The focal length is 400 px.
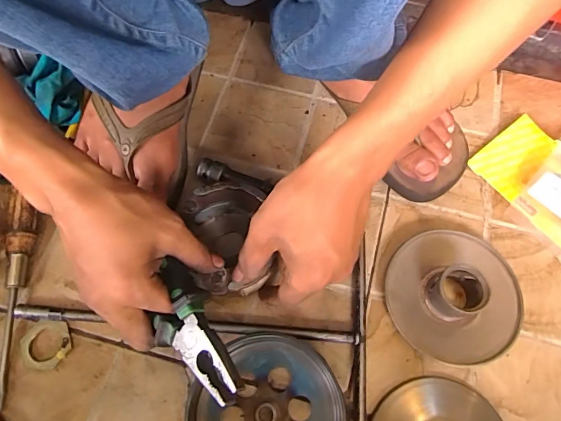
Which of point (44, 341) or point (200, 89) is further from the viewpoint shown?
point (200, 89)

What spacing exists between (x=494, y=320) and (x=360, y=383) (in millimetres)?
133

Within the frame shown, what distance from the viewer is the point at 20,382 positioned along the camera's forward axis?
0.334 metres

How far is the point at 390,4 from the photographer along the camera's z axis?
169 mm

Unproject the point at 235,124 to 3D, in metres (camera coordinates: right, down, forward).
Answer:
(-0.050, -0.094, 0.436)

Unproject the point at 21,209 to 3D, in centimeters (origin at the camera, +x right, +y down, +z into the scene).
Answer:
(-23.8, -0.1, 36.4)

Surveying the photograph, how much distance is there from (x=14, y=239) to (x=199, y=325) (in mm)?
207

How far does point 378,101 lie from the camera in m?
0.252

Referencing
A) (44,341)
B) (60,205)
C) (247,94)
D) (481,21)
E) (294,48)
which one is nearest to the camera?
(481,21)

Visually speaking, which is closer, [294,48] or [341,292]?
[294,48]

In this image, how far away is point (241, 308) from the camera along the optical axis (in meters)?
0.356

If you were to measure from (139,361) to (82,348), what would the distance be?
0.052m

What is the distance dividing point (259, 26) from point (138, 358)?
0.394m

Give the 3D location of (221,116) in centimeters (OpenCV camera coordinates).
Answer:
(-6.5, -10.4, 43.9)

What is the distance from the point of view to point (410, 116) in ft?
0.800

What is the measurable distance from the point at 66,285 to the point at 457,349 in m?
0.355

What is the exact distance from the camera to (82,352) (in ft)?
1.124

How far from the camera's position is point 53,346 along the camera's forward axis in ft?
1.135

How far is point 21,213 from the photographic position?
363 mm

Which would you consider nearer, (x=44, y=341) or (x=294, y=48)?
(x=294, y=48)

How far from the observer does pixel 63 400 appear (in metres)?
0.326

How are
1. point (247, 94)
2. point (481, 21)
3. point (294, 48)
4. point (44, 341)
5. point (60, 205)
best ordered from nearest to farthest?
point (481, 21), point (60, 205), point (294, 48), point (44, 341), point (247, 94)

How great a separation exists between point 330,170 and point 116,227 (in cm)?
15.0
